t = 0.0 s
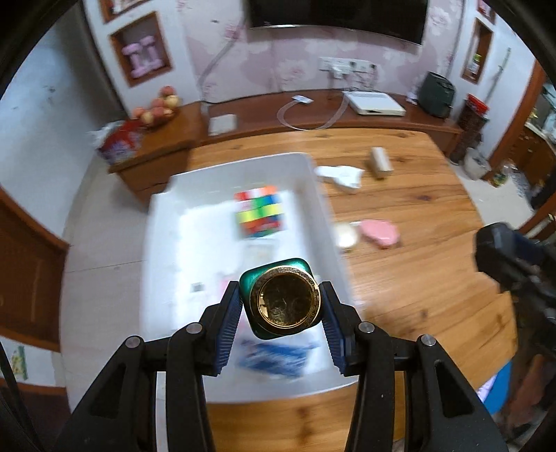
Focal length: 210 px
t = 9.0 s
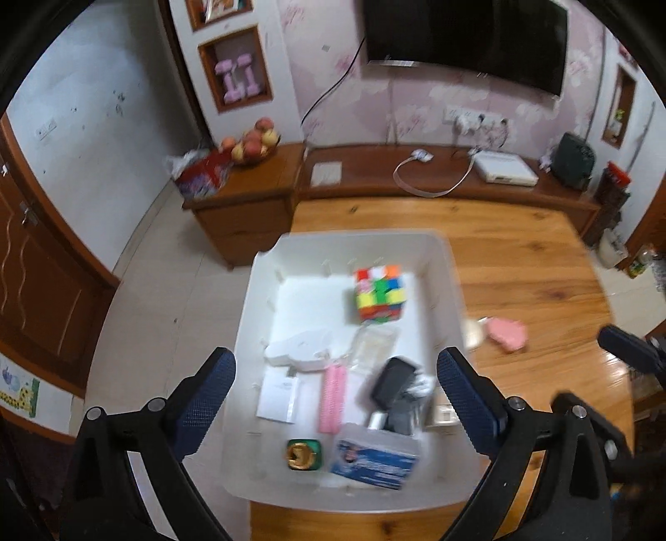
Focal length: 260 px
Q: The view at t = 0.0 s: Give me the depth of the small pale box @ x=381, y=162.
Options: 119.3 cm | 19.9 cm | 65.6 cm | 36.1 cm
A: 36.1 cm
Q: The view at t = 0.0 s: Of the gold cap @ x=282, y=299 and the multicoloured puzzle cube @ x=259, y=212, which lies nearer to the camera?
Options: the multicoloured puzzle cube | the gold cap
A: the gold cap
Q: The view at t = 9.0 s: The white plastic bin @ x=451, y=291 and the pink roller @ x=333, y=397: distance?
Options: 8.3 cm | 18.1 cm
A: 18.1 cm
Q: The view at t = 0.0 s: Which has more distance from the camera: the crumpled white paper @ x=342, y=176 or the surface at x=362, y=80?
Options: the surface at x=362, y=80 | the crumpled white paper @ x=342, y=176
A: the surface at x=362, y=80
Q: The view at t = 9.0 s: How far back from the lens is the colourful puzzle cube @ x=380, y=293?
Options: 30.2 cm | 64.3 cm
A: 30.2 cm
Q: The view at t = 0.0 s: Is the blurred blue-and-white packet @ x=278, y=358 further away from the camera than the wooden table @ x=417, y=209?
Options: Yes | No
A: No
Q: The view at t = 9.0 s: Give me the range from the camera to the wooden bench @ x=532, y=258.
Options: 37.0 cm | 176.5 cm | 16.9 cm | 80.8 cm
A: 37.0 cm
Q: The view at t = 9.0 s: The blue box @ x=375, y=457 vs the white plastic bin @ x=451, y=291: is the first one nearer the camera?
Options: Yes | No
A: Yes
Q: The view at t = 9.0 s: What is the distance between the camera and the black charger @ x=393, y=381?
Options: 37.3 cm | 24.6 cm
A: 24.6 cm
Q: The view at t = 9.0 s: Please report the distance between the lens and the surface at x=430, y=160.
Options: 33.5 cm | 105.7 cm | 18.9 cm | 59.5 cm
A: 105.7 cm
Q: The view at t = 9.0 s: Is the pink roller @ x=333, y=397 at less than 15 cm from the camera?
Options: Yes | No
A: No
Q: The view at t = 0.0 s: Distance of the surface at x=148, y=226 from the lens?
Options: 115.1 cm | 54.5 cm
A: 115.1 cm
